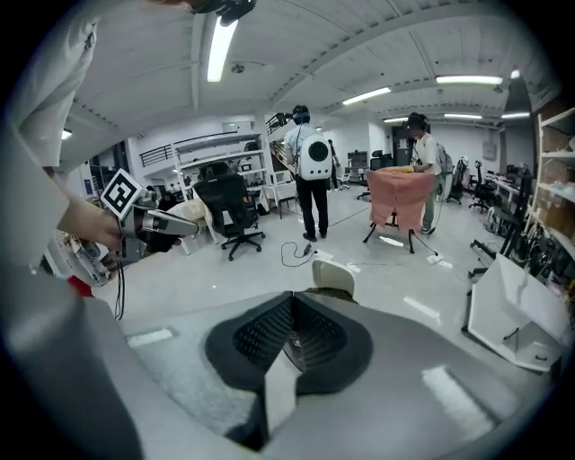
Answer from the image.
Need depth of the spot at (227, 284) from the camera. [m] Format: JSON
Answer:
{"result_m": 1.25}
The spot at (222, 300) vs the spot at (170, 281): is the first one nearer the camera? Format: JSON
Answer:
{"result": true}
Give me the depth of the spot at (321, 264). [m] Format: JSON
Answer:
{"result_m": 0.51}
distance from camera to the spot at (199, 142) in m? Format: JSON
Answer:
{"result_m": 2.12}
